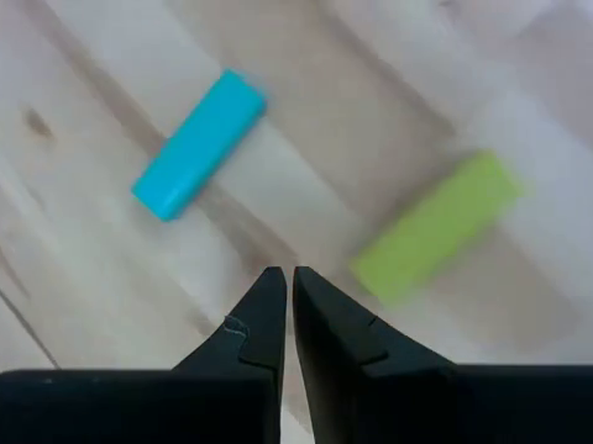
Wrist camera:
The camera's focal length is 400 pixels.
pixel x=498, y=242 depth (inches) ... 7.1
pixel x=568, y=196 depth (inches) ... 7.0
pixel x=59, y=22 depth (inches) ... 7.7
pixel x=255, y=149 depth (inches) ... 7.5
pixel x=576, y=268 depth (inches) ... 7.0
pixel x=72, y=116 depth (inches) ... 7.8
